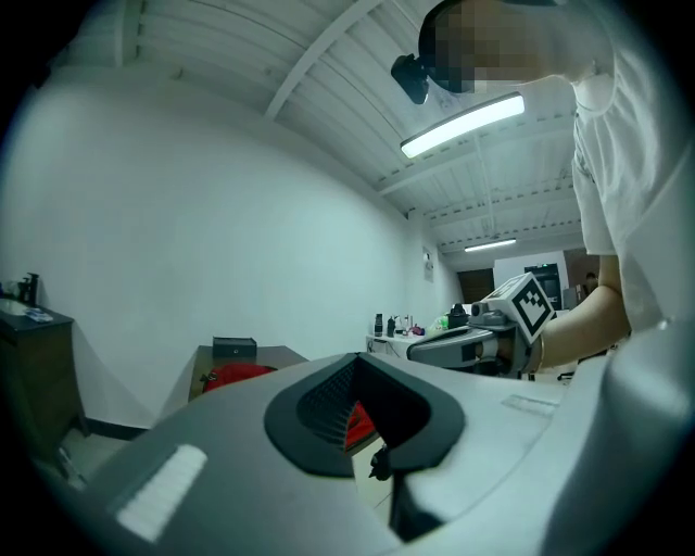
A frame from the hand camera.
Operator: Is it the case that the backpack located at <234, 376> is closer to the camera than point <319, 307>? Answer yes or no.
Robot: Yes.
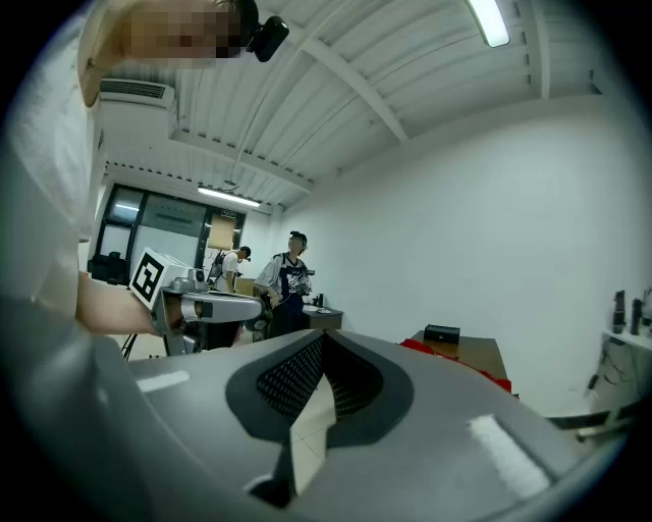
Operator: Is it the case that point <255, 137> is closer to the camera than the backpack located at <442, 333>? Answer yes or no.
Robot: No.
